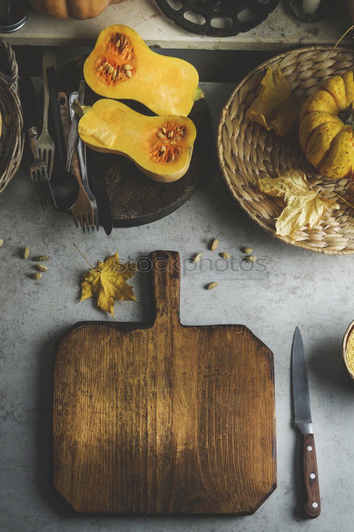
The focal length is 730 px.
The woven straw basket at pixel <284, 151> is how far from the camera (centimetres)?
103.6 centimeters

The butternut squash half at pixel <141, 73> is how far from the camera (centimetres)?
95.9 centimeters

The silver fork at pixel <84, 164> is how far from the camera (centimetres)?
100.4 centimeters

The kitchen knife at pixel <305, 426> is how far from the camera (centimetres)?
101.4 centimeters

